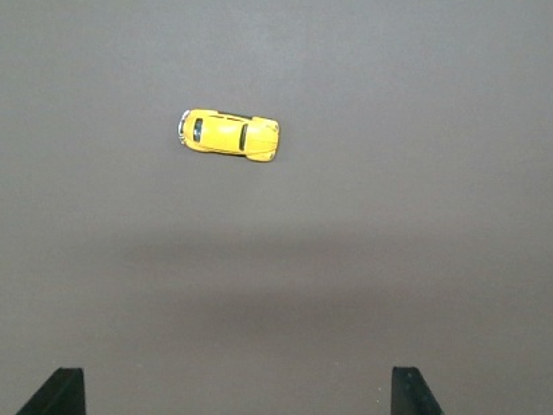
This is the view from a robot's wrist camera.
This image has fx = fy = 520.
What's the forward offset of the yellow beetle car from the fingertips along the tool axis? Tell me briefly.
The yellow beetle car: 16.0 inches.
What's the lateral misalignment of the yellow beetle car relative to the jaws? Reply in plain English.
2.3 inches to the left to line up with the yellow beetle car.
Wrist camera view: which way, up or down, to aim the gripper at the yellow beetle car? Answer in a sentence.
The answer is up.
